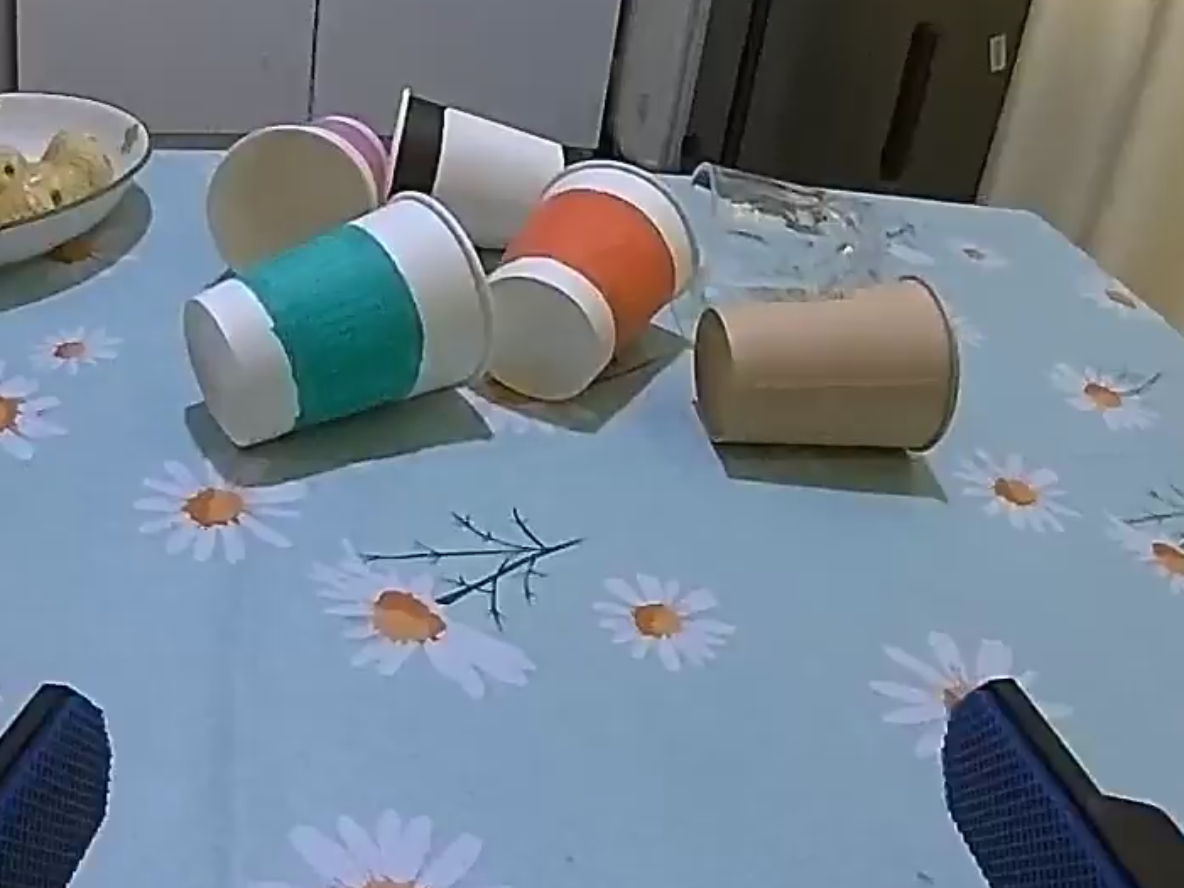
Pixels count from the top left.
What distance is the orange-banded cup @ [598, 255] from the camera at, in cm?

Somewhere near 39.2 centimetres.

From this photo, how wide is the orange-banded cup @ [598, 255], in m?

Somewhere near 0.061 metres.

